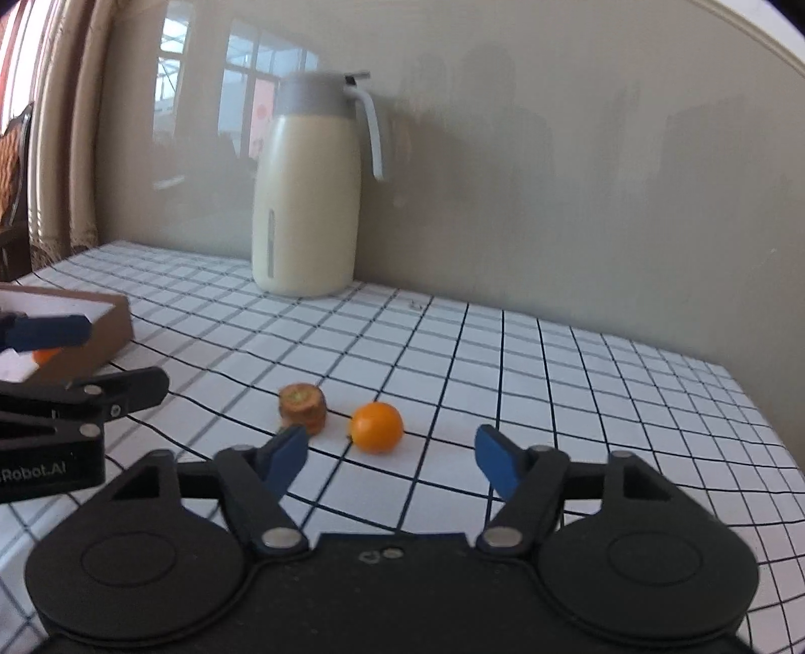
By my estimate, the small orange fruit at 376,426 is 22.5 cm from the camera.
The real width of the small orange fruit at 376,426 is roughly 3.6 cm.
The camera sees the cream jug at 307,201 at a depth of 39.3 cm.
Taking depth into account, the small orange fruit at 376,426 and the cream jug at 307,201 are 28.1 cm apart.
